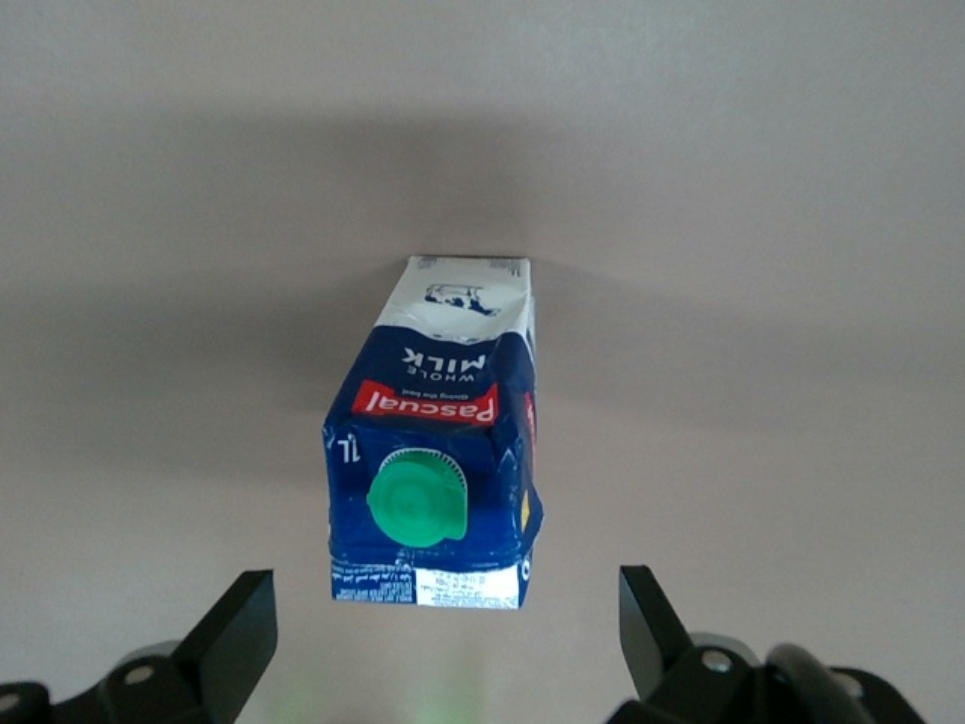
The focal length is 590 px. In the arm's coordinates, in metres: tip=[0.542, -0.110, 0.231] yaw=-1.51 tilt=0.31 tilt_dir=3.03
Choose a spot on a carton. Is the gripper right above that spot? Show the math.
Carton: at (438, 472)
Where the gripper would land: (457, 506)
Offset right in the image ≈ -0.006 m
Offset up in the image ≈ 0.012 m
Image right, in the arm's axes = (cos(yaw), sin(yaw)) = (cos(-1.51), sin(-1.51)) = (0.061, -0.998)
Image up, in the arm's axes = (-sin(yaw), cos(yaw)) = (0.998, 0.061)
Move = offset right * image right + offset up * image up = -0.006 * (0.061, -0.998) + 0.012 * (0.998, 0.061) = (0.012, 0.007) m
Target = tip + move = (0.542, -0.110) + (0.012, 0.007) = (0.554, -0.103) m
Length of the move = sqrt(0.012^2 + 0.007^2) = 0.014 m
Lined up (within 0.02 m)? 0.014 < 0.02, so yes
